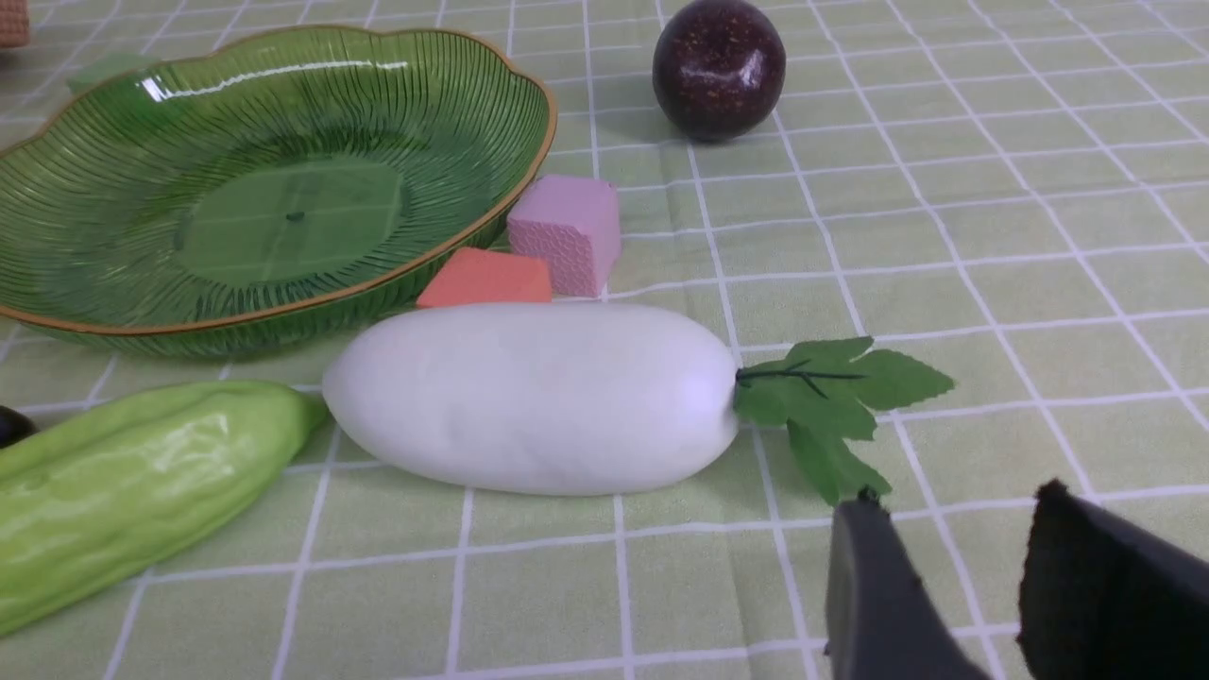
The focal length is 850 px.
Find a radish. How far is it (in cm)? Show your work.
Pixel: (526, 398)
Edge pixels: (609, 493), (614, 303)
Size in pixels = sqrt((614 - 609)^2 + (493 - 303)^2) = 190 px
Physical size: about 5.8 cm
Depth = focal length * physical size / size in pixels = 850 * 5.8 / 190 = 25.9 cm
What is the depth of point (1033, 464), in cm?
27.1
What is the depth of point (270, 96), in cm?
45.2
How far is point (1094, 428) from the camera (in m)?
0.280
